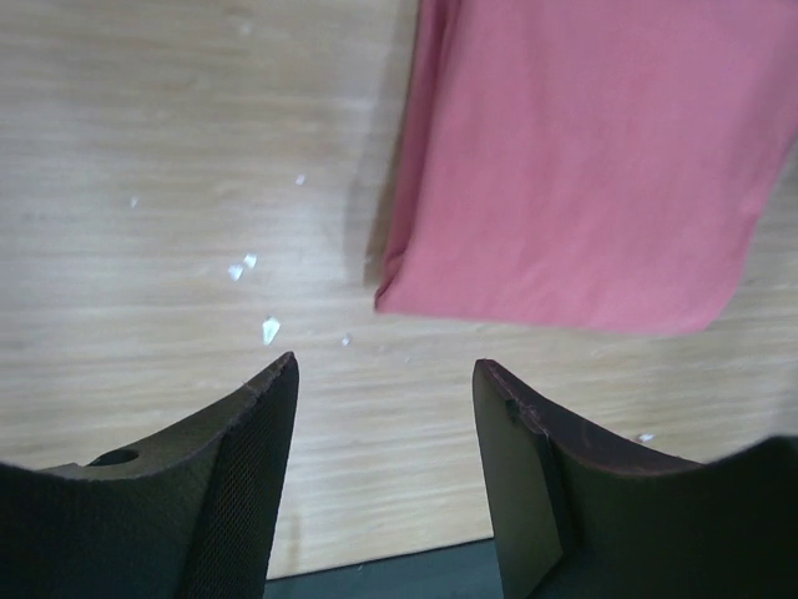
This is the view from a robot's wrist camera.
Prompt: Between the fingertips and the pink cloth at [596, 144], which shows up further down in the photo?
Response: In the photo, the fingertips appear further down.

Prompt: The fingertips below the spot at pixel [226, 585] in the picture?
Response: No.

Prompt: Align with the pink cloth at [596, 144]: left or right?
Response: The side of the gripper that the pink cloth is on is the right.

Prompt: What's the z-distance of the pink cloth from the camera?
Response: The pink cloth sits 0.257 meters from the camera.

